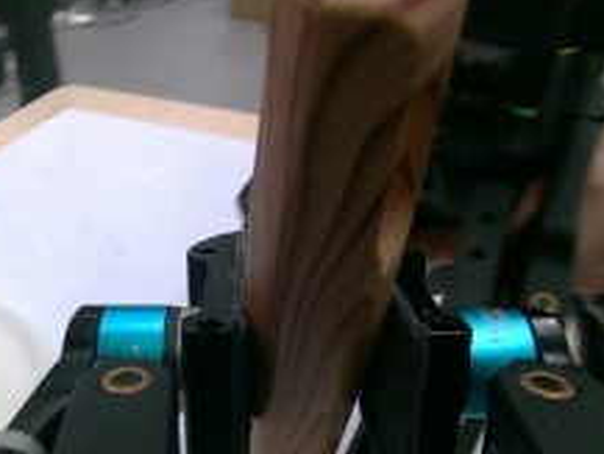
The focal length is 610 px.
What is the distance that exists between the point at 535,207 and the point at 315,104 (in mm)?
115

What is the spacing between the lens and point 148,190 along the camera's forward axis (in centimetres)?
51.9

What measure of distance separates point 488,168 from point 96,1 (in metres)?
3.289

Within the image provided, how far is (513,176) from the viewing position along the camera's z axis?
162 millimetres

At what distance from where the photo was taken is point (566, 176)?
0.525 ft

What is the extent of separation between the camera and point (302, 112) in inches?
2.47

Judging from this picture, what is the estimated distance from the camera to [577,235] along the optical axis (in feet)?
0.493

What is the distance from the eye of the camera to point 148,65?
92.99 inches

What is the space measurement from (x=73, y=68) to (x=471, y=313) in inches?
97.61

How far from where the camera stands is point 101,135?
1.967ft

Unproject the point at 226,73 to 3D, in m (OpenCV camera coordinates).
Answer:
(-0.294, -0.586, 2.329)

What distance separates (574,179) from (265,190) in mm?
114

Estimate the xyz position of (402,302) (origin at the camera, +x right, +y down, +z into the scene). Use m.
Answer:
(0.014, 0.010, 0.085)

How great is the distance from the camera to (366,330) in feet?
0.268

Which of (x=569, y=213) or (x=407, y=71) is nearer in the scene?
(x=407, y=71)

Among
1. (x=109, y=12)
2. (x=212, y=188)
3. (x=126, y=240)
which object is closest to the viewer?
(x=126, y=240)

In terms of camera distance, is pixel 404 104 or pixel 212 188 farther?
pixel 212 188
